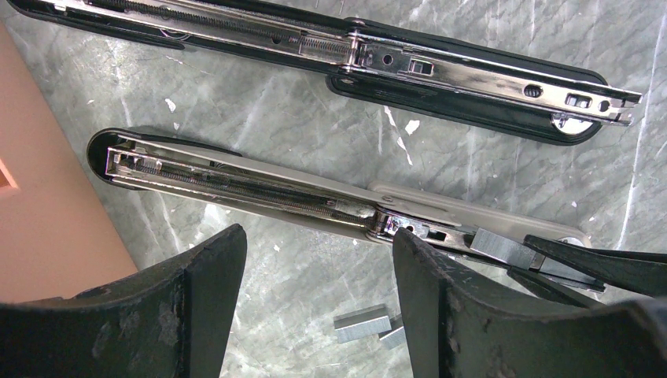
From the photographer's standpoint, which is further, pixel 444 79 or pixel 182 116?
pixel 182 116

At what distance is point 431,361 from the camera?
0.092 m

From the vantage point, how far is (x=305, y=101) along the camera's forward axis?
18.0 centimetres

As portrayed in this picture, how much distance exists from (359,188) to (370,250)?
0.040m

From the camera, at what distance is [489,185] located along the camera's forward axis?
0.203 metres

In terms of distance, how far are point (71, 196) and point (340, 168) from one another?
5.43 inches

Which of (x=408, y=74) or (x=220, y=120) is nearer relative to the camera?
(x=408, y=74)

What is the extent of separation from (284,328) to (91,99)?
0.172 m

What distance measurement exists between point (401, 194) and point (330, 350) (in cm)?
12.1

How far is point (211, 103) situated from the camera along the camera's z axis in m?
0.176

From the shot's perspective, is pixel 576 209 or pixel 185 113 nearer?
pixel 185 113

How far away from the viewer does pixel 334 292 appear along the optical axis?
21.7 centimetres

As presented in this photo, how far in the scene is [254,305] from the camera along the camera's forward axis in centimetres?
21.5

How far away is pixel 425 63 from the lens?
0.499 ft

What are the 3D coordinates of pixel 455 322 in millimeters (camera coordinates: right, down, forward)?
(27, 29, 75)

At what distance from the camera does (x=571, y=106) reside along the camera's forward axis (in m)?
0.162

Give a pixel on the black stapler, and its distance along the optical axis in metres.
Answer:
[440,98], 0.171 metres

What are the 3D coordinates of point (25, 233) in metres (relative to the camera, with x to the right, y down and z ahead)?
(-0.126, 0.017, 0.137)
